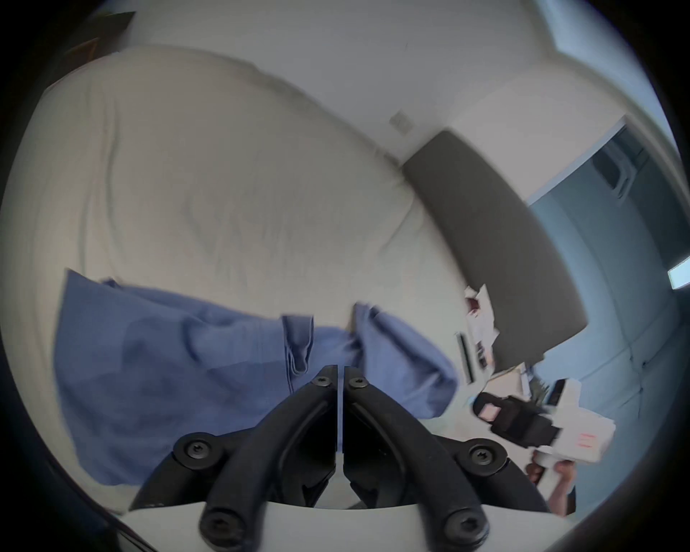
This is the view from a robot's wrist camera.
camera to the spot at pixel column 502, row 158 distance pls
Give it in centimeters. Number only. 84
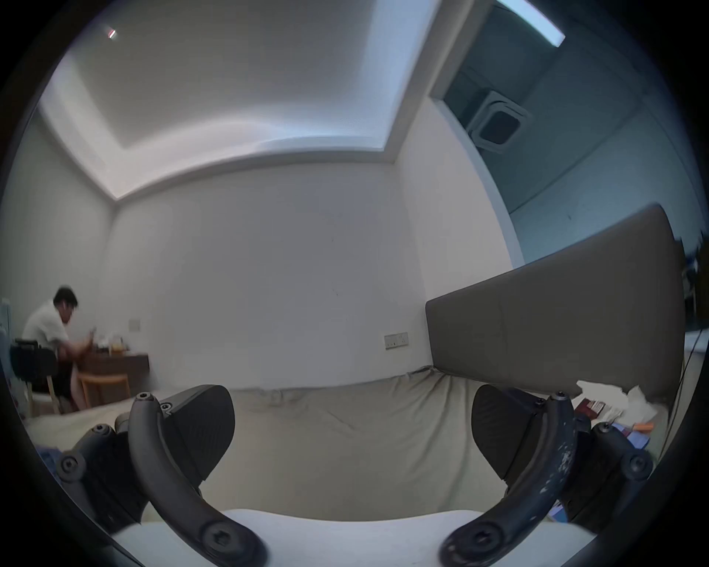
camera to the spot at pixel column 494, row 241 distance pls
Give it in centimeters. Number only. 83
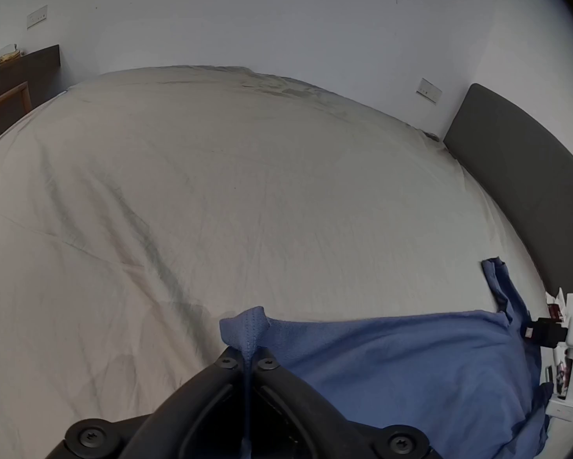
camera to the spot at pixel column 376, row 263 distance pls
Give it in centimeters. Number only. 23
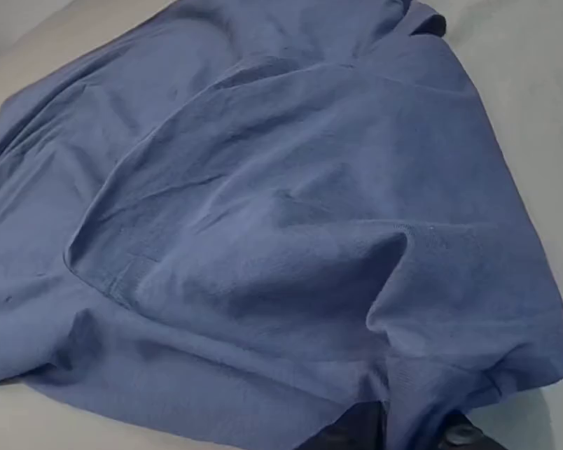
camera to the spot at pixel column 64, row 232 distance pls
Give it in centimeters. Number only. 23
